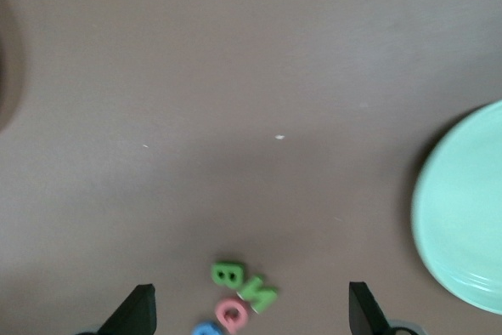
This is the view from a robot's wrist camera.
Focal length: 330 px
Prompt: how much further forward from the fingertips to the green plate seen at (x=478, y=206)
Response: 137 millimetres

Prompt: To grab the green plate, do I steer left or right?
Response: right

Prompt: Using the camera on my hand, how far up or down is the green plate from where I point?
Response: 9 millimetres up

